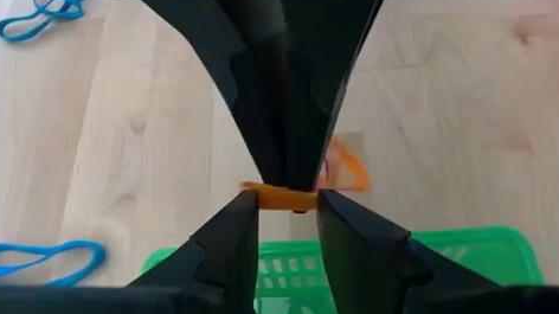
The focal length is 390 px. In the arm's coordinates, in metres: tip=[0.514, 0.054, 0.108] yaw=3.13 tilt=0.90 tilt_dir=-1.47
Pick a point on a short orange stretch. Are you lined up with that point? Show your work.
Short orange stretch: pixel (282, 199)
Where the gripper would land, going straight down: (302, 263)
Gap right in the image ≈ -0.003 m
Gap up in the image ≈ 0.004 m
Image right, in the arm's axes = (cos(yaw), sin(yaw)) = (cos(3.13), sin(3.13)) = (-1.000, 0.012)
Image up, in the arm's axes = (-sin(yaw), cos(yaw)) = (-0.012, -1.000)
Move = gap right × image right + gap up × image up = -0.003 × (-1.000, 0.012) + 0.004 × (-0.012, -1.000) = (0.003, -0.004) m
New position = tip + move = (0.514, 0.054) + (0.003, -0.004) = (0.517, 0.050) m
Distance to move = √(0.003² + (-0.004)²) = 0.005 m
Lined up (within 0.02 m)? 0.005 < 0.02, so yes
